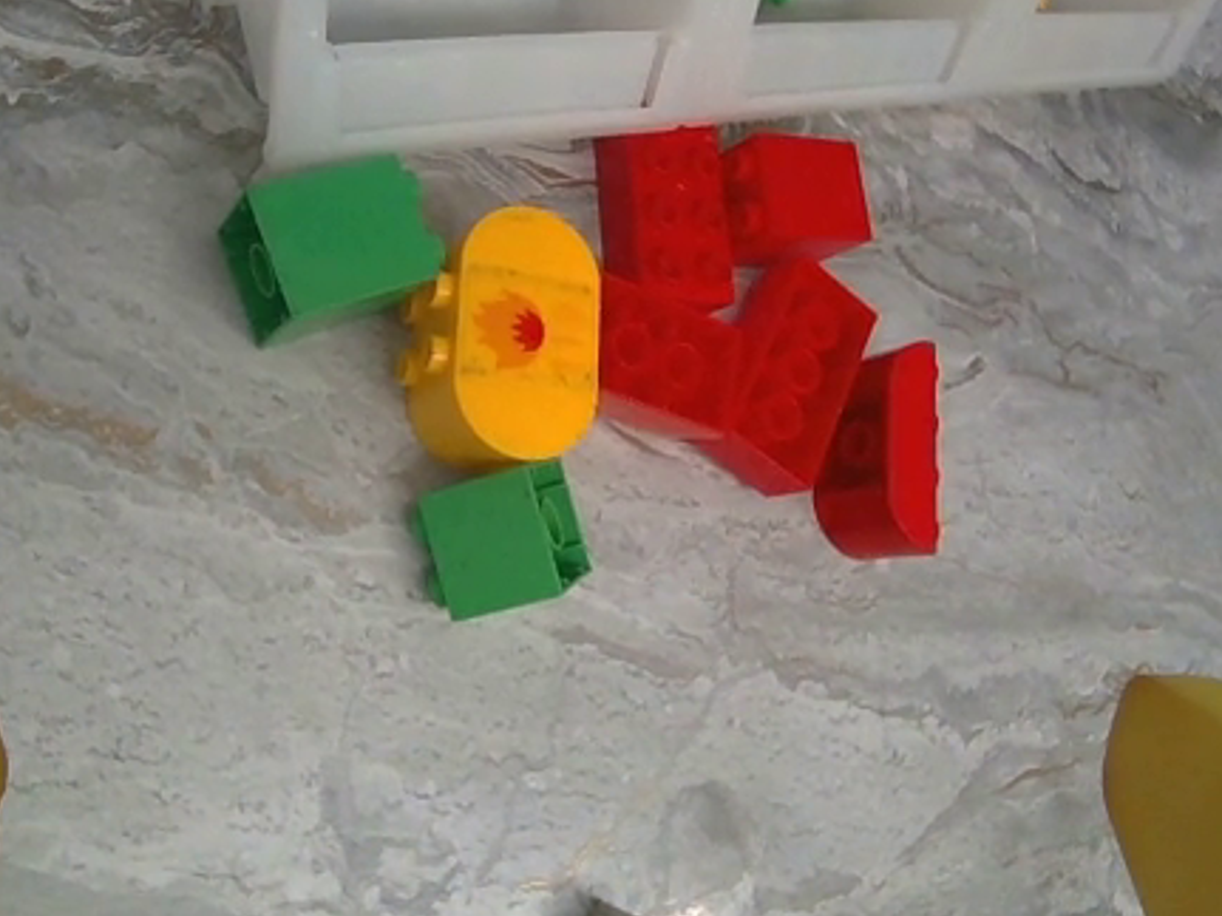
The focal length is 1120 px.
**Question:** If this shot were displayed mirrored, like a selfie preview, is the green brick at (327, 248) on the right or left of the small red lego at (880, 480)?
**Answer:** right

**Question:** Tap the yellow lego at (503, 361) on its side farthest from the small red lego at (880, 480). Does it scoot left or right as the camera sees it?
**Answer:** right

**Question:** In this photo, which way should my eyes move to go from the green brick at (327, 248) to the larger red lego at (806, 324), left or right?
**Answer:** right

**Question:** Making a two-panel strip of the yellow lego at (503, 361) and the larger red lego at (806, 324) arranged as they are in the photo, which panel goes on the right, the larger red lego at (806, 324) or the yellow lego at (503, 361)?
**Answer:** the larger red lego

